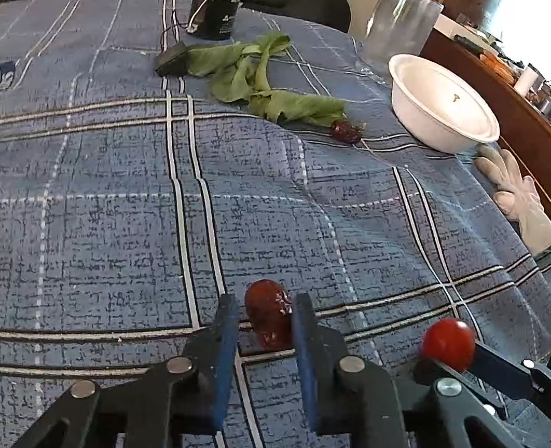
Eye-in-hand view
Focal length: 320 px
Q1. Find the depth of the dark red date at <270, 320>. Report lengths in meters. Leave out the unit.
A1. 0.126

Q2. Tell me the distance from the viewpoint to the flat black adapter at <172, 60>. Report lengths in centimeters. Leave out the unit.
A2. 23.9

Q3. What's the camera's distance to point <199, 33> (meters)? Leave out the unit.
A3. 0.315

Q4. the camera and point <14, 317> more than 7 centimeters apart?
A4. Yes.

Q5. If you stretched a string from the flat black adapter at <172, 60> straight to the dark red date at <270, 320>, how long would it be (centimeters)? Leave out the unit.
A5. 22.9

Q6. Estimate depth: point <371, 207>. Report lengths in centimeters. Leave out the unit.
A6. 21.0

